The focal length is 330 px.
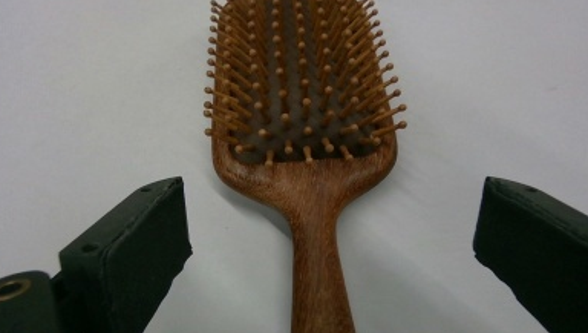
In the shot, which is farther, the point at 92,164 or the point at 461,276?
the point at 92,164

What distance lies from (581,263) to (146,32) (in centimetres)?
22.4

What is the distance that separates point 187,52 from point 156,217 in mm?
143

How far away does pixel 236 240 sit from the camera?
142mm

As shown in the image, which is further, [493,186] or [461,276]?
[461,276]

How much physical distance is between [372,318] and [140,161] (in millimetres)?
125

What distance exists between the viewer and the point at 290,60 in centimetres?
15.1

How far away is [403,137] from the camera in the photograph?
0.541ft

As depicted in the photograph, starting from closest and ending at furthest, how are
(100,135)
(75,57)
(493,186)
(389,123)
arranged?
(493,186), (389,123), (100,135), (75,57)

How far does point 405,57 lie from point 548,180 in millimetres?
96

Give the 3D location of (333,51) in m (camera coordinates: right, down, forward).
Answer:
(0.018, -0.053, 0.154)

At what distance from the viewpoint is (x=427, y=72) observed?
185 mm

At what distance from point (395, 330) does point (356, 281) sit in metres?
0.023

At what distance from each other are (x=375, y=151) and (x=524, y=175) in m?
0.074

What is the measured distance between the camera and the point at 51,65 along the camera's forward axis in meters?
0.191

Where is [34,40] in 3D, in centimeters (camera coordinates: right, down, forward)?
(-15.4, -7.4, 20.0)

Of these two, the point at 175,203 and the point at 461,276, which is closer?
the point at 175,203

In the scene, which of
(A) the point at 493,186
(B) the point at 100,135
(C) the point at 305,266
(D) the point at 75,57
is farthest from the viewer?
(D) the point at 75,57

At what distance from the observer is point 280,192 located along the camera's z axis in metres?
0.136

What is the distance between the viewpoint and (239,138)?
0.142 m

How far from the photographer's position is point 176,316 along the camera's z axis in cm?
12.8

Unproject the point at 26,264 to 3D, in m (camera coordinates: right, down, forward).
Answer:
(-0.110, 0.041, 0.139)

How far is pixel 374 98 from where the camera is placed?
5.72 inches
